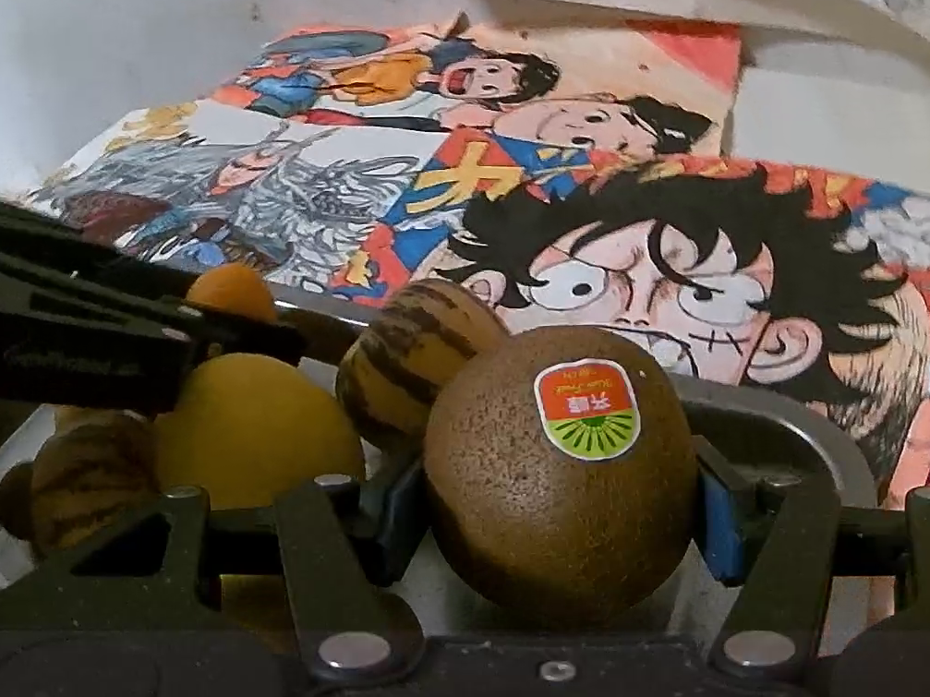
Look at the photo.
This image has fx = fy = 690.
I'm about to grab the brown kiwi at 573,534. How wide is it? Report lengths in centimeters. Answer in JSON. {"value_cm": 4.5}
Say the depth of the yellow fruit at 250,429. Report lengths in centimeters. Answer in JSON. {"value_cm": 14.5}
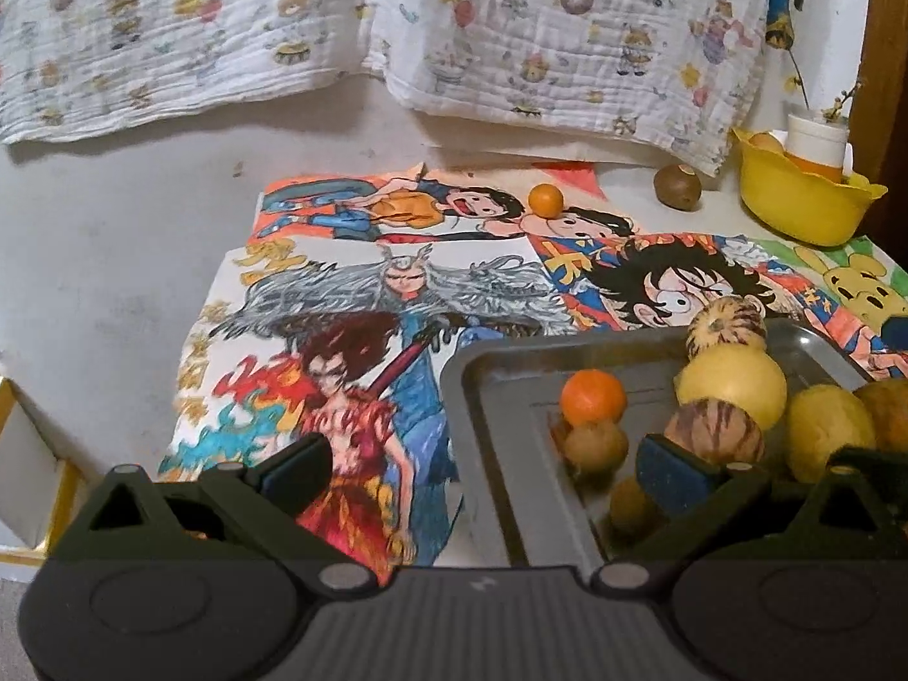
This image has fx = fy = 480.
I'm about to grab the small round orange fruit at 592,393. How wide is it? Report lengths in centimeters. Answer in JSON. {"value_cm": 3.4}
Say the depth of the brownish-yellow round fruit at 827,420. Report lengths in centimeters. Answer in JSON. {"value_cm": 18.5}
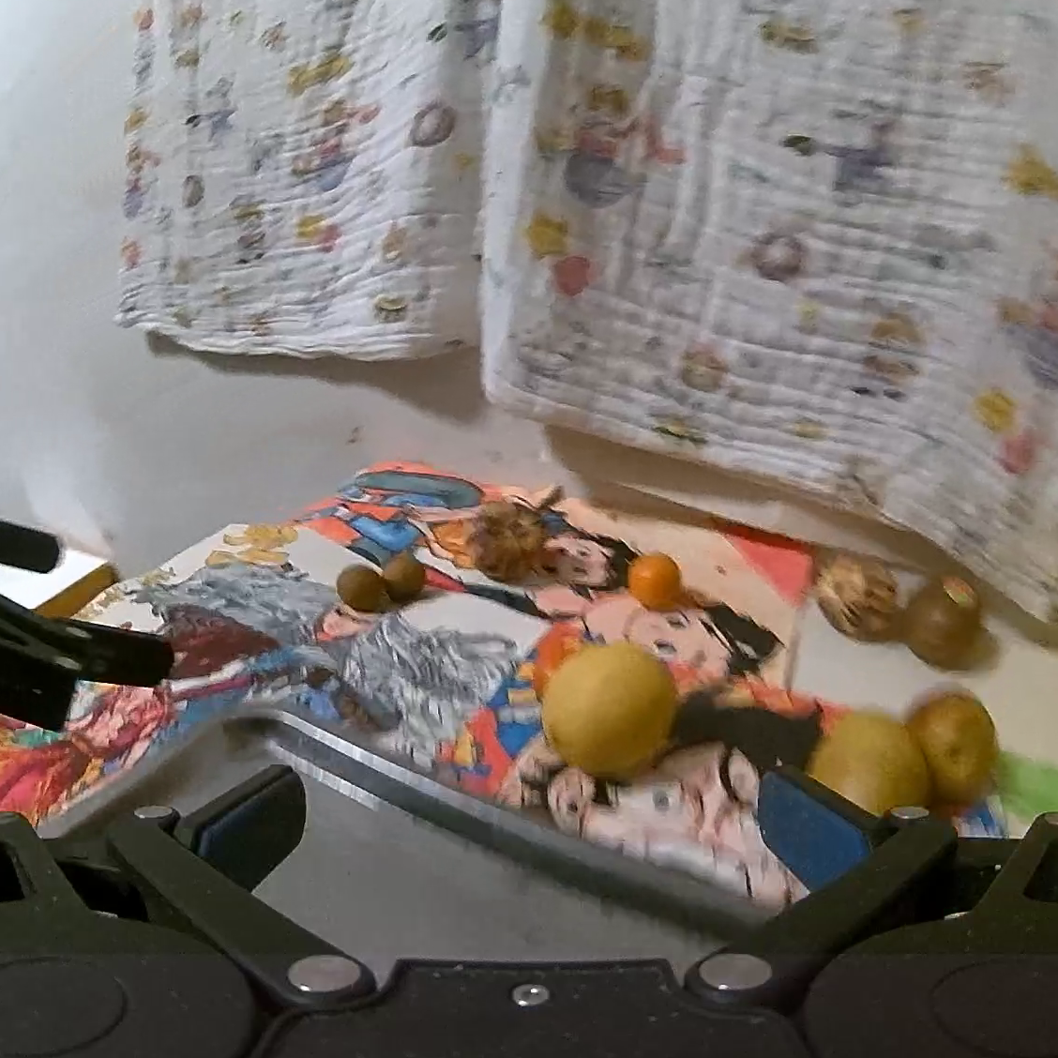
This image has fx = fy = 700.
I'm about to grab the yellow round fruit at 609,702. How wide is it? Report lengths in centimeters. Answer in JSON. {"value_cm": 5.5}
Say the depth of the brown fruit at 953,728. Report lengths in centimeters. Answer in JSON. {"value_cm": 26.5}
